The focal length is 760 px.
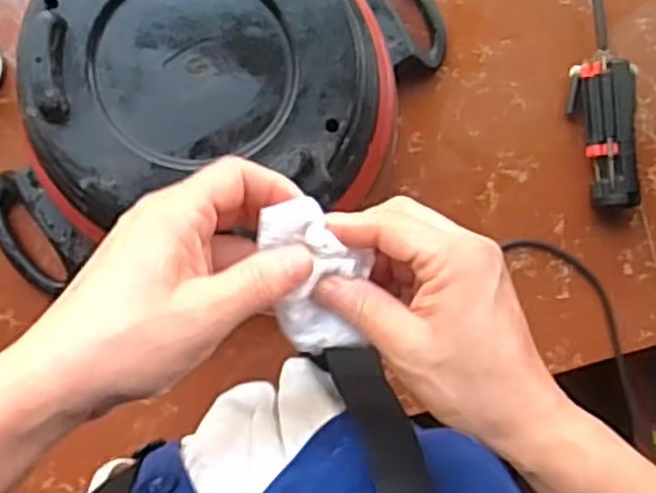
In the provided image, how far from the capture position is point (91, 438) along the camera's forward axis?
58.7cm

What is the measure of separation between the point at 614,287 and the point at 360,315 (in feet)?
1.08

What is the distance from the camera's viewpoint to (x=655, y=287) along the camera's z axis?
60.0cm

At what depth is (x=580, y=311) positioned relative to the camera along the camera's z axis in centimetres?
59.6

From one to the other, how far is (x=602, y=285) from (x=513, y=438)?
0.31 m

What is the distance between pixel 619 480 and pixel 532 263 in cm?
29.6

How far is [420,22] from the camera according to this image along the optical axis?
23.02 inches

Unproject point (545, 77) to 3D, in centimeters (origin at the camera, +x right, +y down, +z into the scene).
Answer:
(17.5, -13.6, 59.9)

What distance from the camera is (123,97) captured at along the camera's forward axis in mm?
415

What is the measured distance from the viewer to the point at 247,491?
14.72 inches

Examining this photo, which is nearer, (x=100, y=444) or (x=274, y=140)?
(x=274, y=140)

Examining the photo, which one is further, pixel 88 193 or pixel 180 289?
pixel 88 193

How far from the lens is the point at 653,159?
1.974ft

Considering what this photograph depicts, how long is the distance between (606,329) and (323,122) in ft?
1.06

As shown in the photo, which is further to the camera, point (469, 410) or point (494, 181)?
point (494, 181)

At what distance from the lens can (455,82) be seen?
59.4cm

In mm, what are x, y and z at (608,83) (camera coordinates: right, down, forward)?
(212, -123, 558)

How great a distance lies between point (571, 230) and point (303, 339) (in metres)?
0.32

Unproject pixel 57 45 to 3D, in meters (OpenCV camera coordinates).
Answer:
(-0.137, -0.102, 0.404)

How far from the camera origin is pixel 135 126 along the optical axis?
41.3 centimetres

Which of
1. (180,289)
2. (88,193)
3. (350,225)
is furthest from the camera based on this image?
(88,193)

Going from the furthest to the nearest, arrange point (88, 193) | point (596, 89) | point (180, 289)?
point (596, 89) → point (88, 193) → point (180, 289)

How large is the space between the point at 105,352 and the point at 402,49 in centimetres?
34.1
